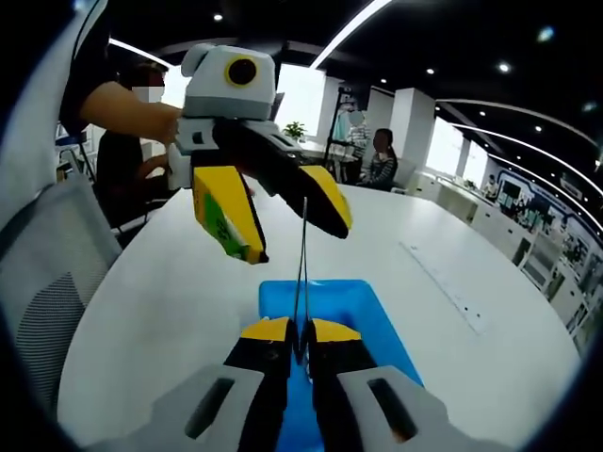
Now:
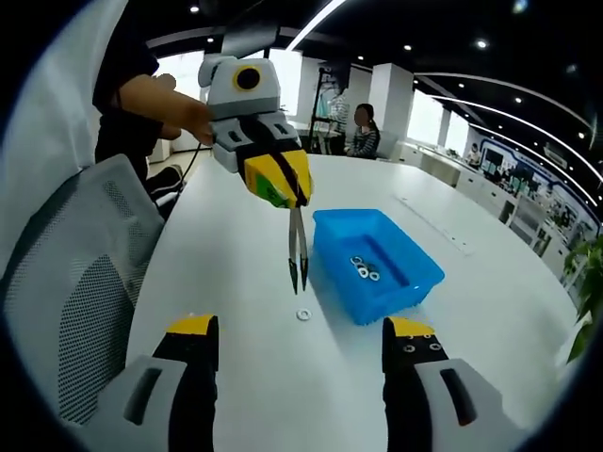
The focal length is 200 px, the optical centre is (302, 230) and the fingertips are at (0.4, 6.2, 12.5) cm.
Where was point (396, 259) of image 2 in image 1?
[375, 357]
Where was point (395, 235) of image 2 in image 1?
[379, 325]
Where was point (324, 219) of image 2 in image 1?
[274, 295]
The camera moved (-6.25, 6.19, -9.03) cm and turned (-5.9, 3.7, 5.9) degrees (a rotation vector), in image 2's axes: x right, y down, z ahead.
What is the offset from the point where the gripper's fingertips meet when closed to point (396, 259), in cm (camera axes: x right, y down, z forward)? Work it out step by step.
Same point in image 1: (375, 357)
Lens distortion: too large to triangulate
Depth ≈ 27.1 cm
Right of the camera ≈ 13.9 cm
Down from the camera ≈ 4.4 cm
Offset = (right, down, depth) − fingertips = (13.9, 4.4, 27.1) − (0.4, 6.2, 12.5) = (13.5, -1.8, 14.6) cm
Would the fingertips close on that exact spot? no
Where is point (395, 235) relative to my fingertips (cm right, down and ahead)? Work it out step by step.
Same point in image 1: (379, 325)
Lens distortion: too large to triangulate
Depth ≈ 27.5 cm
Right of the camera ≈ 13.8 cm
Down from the camera ≈ 0.9 cm
Offset = (right, down, depth) − fingertips = (13.8, 0.9, 27.5) − (0.4, 6.2, 12.5) = (13.4, -5.3, 15.0) cm
Would the fingertips close on that exact spot? no
